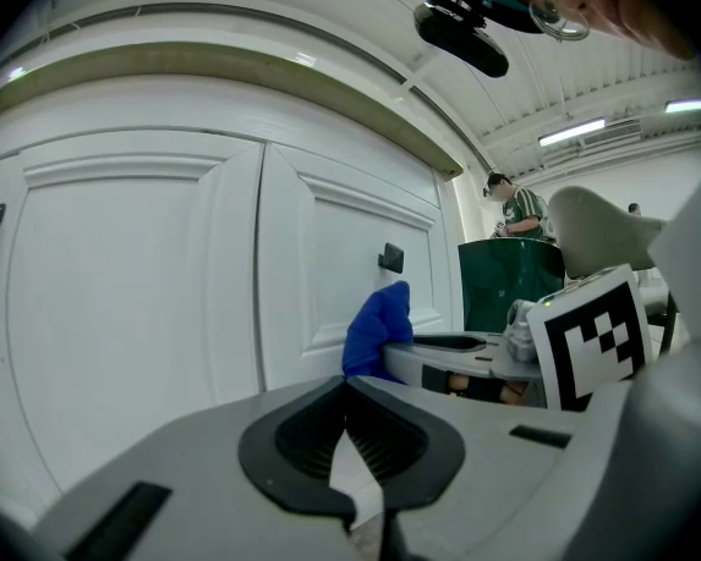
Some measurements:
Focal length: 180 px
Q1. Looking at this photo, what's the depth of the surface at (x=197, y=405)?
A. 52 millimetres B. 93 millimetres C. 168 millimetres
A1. B

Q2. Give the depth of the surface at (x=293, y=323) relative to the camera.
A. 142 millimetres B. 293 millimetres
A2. A

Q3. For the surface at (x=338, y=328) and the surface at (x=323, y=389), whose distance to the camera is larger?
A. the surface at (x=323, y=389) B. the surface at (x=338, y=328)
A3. B

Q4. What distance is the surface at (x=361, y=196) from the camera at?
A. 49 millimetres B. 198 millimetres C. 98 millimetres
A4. B

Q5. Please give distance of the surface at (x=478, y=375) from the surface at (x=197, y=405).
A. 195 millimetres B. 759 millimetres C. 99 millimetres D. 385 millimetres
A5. A

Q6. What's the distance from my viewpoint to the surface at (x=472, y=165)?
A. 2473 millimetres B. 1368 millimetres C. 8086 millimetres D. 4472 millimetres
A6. A

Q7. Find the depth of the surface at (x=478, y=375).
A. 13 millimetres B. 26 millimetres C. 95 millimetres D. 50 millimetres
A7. C

